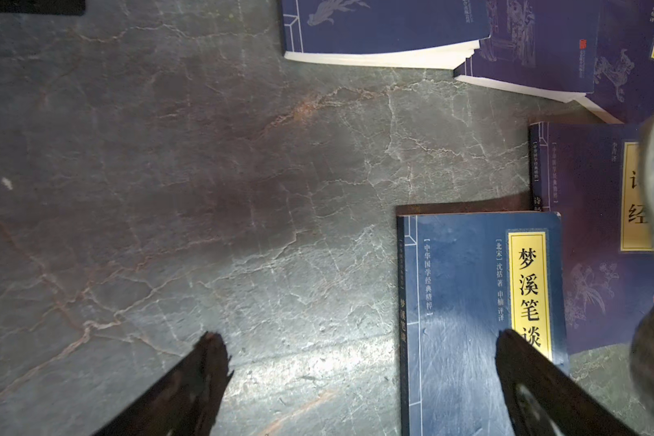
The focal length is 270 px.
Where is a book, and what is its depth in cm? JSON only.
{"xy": [374, 5], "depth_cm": 17.5}
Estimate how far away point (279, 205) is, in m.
0.166
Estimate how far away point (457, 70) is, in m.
0.211
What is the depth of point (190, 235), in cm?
15.0
